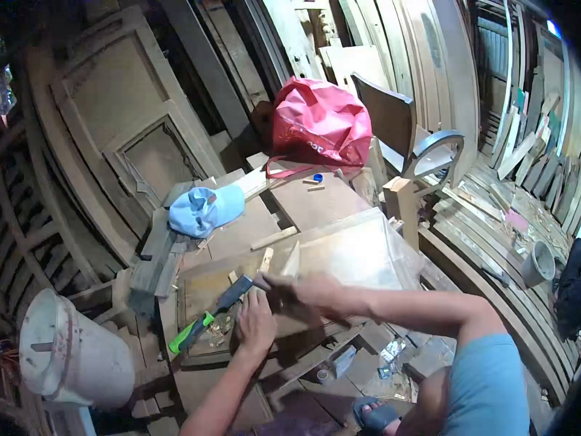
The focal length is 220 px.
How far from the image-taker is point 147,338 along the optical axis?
0.543 m

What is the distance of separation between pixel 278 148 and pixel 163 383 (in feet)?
2.878

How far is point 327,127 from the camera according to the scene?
74.5 centimetres

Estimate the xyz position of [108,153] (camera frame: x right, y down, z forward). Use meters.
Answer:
(-0.712, -0.266, 0.638)

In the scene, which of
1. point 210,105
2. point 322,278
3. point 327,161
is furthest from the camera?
point 210,105

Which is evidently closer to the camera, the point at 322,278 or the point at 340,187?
the point at 322,278

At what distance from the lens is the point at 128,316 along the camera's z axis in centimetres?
56.1

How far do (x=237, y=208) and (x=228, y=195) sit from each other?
0.060 metres

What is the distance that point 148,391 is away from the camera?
37.3 centimetres

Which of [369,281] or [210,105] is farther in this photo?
[210,105]

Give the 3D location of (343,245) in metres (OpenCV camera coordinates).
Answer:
(0.125, 0.065, 0.520)

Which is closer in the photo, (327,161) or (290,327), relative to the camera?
(290,327)

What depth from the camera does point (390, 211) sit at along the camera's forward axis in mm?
828

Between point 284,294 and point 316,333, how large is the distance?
12.0 centimetres

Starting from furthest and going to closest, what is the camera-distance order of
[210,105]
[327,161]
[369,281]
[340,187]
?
[210,105] → [327,161] → [340,187] → [369,281]

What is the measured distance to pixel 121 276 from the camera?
74.5 centimetres

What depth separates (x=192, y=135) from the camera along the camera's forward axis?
2.570 ft

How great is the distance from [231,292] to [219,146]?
0.773 metres

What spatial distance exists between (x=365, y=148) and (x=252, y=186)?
1.373ft

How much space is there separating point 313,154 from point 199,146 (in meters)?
0.452

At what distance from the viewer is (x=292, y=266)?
1.608 feet

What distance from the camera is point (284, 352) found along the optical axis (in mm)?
402

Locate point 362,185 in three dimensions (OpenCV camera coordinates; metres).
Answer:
(0.279, -0.126, 0.823)
